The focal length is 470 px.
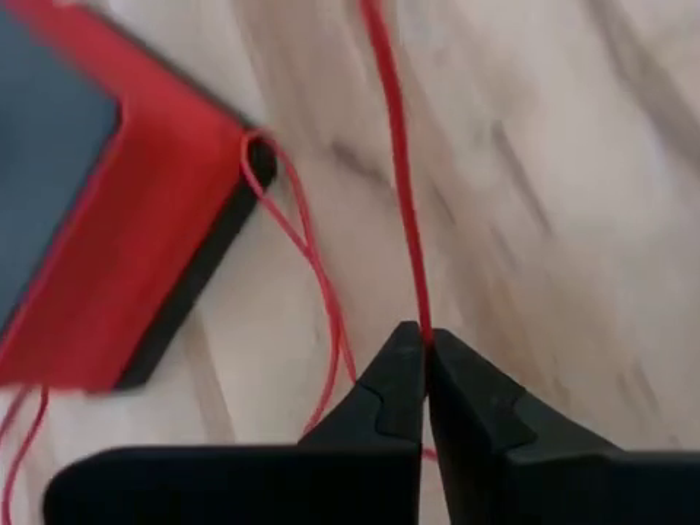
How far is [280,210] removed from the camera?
160 mm

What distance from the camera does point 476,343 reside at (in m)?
0.13

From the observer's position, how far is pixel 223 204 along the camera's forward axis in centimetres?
15.2

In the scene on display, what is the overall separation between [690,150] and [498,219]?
0.05 meters

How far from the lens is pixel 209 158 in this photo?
14.1cm

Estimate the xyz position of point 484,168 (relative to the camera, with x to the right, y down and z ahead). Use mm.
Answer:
(39, -27, 135)

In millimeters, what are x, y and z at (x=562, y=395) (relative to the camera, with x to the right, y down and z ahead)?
(58, 37, 125)

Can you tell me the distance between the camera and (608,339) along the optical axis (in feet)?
0.40

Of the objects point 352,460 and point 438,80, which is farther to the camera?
point 438,80

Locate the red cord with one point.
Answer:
(419, 279)

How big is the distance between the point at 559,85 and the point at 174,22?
0.460 feet

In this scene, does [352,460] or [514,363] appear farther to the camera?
[514,363]

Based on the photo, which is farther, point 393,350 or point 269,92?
point 269,92

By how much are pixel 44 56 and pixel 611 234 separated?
15.6cm

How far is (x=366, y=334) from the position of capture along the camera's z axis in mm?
147

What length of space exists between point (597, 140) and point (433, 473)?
0.345ft

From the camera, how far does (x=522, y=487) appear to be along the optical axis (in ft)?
0.17

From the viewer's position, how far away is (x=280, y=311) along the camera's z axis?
6.24 inches
